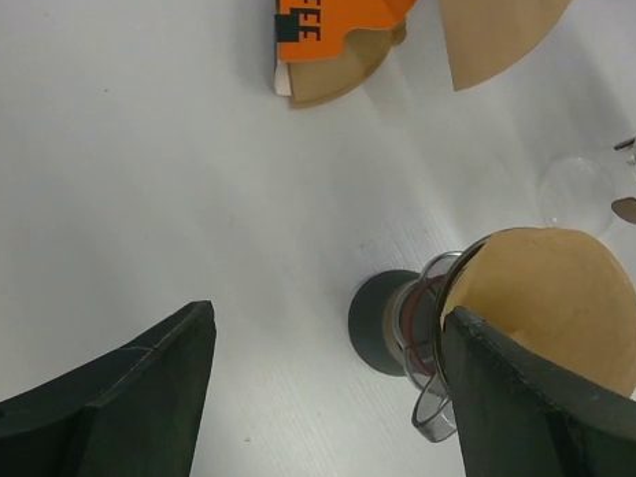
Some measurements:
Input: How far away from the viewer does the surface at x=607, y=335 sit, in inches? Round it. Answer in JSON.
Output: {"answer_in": 11}
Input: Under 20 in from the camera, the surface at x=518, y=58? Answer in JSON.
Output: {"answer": true}
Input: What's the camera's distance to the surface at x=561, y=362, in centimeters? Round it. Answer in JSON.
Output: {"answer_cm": 28}
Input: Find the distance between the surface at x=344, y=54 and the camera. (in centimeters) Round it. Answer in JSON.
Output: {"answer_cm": 47}
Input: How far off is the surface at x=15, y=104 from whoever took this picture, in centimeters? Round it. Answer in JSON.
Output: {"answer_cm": 44}
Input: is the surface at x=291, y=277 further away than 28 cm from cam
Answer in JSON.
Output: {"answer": true}
